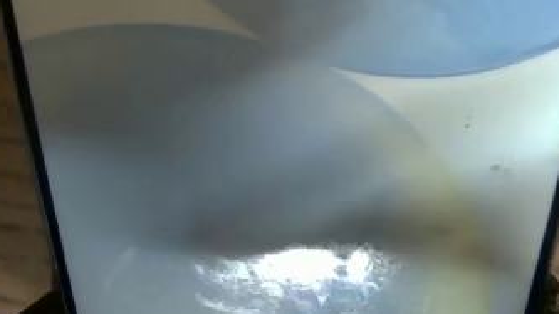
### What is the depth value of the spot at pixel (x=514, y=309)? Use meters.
Around 0.085 m

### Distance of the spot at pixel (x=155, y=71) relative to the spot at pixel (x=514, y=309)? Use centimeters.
Around 6.5 cm

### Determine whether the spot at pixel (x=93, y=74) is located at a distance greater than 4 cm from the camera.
Yes

